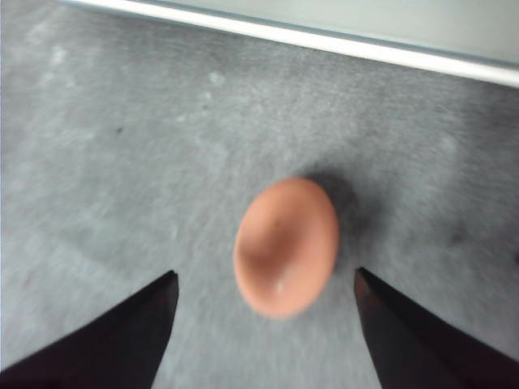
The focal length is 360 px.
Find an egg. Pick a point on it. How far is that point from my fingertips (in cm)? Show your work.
Where the fingertips would meet: pixel (268, 281), depth: about 12.3 cm
Egg: pixel (287, 237), depth: about 14.3 cm
Ahead = object depth - fingertip depth = 14.3 - 12.3 = 2.0 cm
Right of the fingertips: about 0.7 cm
Down from the fingertips: about -1.2 cm
Distance = sqrt(ahead^2 + right^2 + down^2) = sqrt(2.0^2 + 0.7^2 + (-1.2)^2) = 2.4 cm
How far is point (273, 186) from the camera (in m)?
0.156
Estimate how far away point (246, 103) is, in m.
0.199
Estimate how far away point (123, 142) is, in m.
0.221
